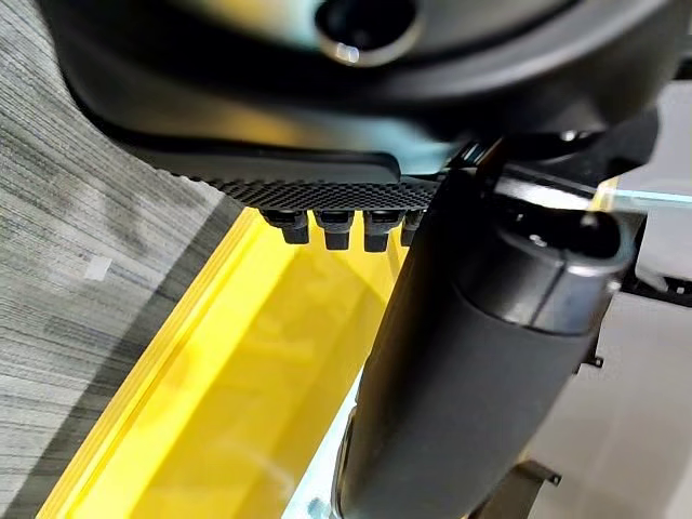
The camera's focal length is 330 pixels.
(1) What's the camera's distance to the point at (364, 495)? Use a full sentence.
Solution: The distance from the camera to the point at (364, 495) is 9.0 centimeters.
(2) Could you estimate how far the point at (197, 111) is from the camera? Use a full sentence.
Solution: The point at (197, 111) has a depth from the camera of 5.4 centimeters.
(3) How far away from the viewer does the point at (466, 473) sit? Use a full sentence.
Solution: The depth of the point at (466, 473) is 7.8 centimeters.
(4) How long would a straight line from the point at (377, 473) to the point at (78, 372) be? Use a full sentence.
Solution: From the point at (377, 473) to the point at (78, 372) it is 67.7 centimeters.
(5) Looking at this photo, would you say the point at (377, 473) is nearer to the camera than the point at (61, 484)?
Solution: yes
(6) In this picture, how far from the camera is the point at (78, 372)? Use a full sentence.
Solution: The distance between the lens and the point at (78, 372) is 54.4 centimeters.
